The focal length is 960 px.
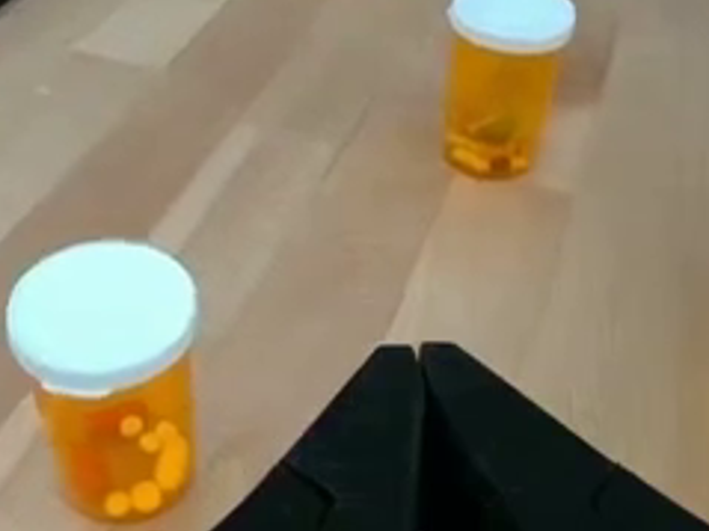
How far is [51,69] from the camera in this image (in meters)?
0.428

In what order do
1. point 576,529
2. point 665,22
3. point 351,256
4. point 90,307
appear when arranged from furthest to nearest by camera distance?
point 665,22 > point 351,256 > point 90,307 > point 576,529

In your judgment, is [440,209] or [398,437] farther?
[440,209]

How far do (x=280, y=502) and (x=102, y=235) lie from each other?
294 mm

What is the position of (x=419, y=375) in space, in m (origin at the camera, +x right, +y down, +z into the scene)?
(0.006, 0.011, 0.097)

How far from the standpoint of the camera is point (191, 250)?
1.138 feet

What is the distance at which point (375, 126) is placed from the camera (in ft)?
1.352

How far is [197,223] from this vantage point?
0.358 metres

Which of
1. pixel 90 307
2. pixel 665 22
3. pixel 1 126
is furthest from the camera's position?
pixel 665 22

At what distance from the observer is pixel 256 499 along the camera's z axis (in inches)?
2.75

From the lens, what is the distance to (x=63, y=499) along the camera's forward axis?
267mm

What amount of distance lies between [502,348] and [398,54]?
7.39 inches

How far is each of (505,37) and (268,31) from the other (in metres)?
0.155

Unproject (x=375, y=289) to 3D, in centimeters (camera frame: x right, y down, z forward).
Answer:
(0.7, 0.8, 33.9)

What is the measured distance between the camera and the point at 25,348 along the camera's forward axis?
0.228 metres

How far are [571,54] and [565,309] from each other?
0.177 m

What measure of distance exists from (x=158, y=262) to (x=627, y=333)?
0.167 metres

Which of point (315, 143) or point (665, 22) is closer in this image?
point (315, 143)

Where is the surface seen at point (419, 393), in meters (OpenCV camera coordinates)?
(0.006, 0.012, 0.092)

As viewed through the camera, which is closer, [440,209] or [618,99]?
[440,209]

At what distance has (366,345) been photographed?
1.046ft

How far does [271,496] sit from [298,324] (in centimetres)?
25.3

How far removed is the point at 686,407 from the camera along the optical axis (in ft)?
1.016
